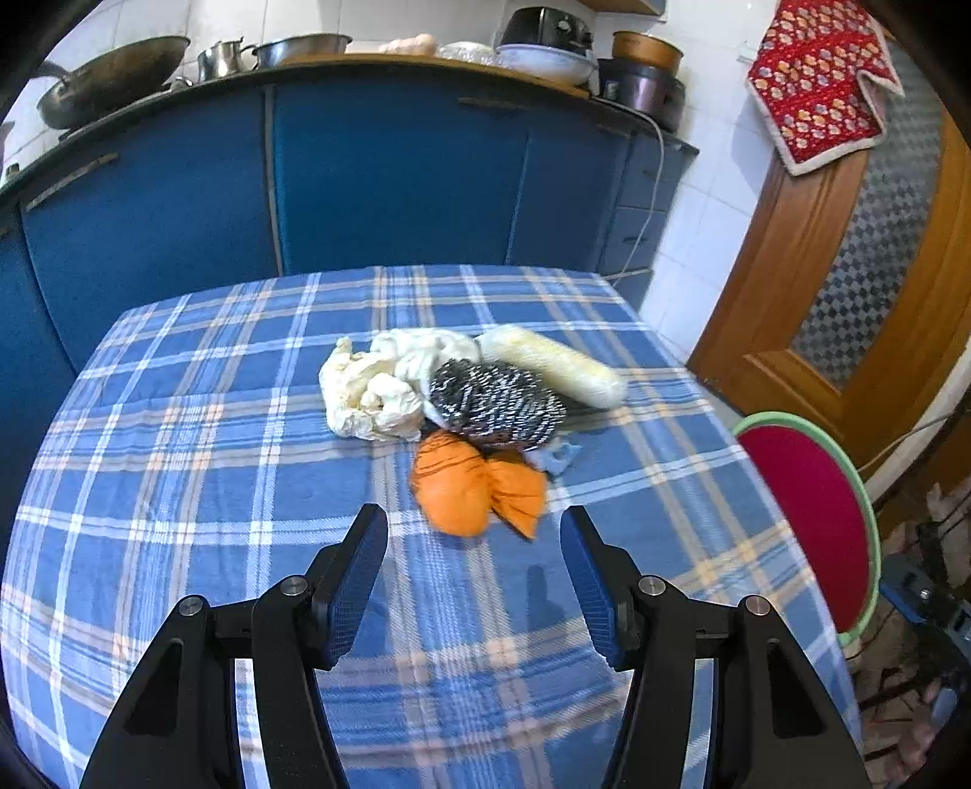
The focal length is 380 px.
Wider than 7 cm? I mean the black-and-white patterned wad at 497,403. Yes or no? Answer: no
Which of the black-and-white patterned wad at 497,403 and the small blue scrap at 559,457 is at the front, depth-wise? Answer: the black-and-white patterned wad
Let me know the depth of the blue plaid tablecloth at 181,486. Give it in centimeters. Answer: about 16.0 cm
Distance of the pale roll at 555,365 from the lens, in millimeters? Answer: about 185 mm
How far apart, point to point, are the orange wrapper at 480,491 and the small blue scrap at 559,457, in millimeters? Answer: about 54 mm
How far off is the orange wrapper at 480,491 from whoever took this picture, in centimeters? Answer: about 16.3 cm
